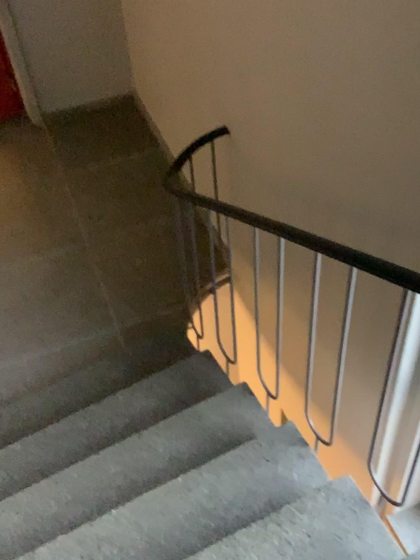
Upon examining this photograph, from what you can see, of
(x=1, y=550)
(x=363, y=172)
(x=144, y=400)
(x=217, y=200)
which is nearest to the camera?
(x=363, y=172)

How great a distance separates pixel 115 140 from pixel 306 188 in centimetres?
251

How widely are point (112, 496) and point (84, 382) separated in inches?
34.7

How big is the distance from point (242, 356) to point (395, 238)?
992mm

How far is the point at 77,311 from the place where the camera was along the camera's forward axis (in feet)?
11.6

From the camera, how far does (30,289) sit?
145 inches

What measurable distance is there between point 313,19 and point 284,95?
39cm

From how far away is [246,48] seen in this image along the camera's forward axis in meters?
2.47

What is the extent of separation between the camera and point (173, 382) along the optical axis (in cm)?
292

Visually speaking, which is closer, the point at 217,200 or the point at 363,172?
the point at 363,172

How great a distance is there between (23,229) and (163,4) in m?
1.52

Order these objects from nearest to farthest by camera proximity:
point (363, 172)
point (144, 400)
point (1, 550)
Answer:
point (363, 172) < point (1, 550) < point (144, 400)

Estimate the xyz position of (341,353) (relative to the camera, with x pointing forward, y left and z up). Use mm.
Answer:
(2433, -471, -262)

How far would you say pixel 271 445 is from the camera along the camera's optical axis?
2.35 metres

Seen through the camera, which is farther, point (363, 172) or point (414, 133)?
point (363, 172)

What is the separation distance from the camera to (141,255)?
379 cm

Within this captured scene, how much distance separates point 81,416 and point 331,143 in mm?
1536

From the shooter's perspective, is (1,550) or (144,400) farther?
(144,400)

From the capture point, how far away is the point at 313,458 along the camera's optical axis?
2.19 metres

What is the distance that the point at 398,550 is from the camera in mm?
1904

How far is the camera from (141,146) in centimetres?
451

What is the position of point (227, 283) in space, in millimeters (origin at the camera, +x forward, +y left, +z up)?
(2498, -63, -12)

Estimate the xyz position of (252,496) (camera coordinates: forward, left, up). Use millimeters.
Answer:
(2158, -135, -683)
